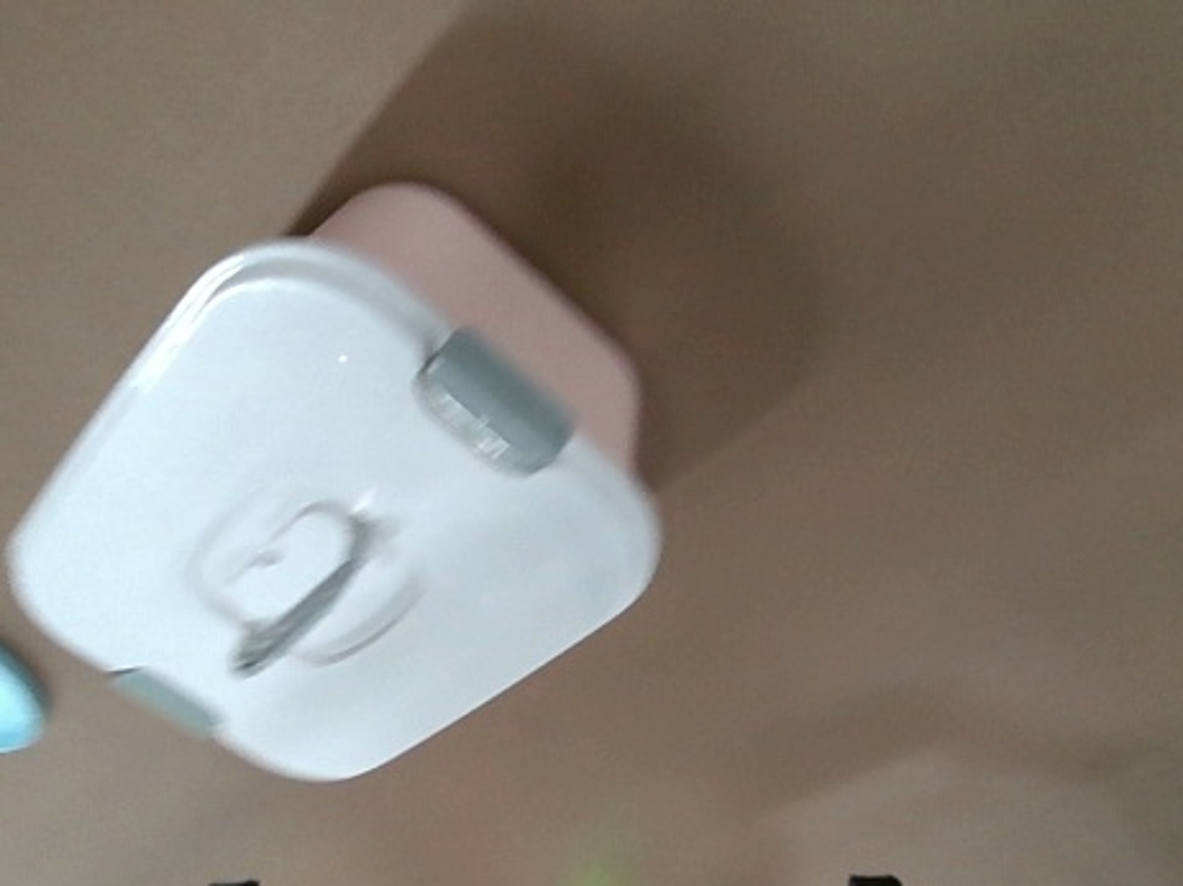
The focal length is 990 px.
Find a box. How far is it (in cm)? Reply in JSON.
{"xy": [349, 508], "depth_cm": 46.0}
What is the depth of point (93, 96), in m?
0.507
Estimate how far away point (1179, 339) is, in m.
0.507
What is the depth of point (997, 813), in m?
0.786
